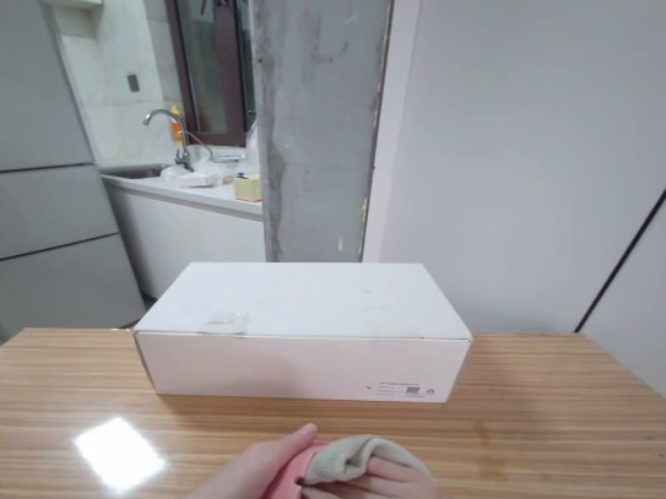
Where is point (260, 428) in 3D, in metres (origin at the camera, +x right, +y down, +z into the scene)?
(-0.077, 0.259, 0.375)

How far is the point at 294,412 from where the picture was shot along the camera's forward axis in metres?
0.396

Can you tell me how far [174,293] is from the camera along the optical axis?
0.446m

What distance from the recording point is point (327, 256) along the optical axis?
0.795 meters

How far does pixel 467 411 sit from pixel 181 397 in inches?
13.19

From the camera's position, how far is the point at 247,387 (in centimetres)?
40.3

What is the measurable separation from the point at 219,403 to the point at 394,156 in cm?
57.6

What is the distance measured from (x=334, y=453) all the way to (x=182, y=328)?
22.4 centimetres

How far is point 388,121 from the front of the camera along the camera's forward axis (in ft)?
2.272

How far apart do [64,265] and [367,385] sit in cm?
143.3

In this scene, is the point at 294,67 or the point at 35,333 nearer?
the point at 35,333

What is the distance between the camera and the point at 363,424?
0.388 metres

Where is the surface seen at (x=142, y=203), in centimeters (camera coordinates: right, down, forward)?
(-73.9, -23.2, 147.5)

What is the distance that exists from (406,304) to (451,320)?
5.5 cm

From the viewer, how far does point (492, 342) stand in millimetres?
561

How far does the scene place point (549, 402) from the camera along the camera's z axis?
1.455 ft

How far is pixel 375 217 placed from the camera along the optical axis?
2.529 feet

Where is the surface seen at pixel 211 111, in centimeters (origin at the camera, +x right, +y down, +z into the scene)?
(-60.7, -88.3, 202.5)

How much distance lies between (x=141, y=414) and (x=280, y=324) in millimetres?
220
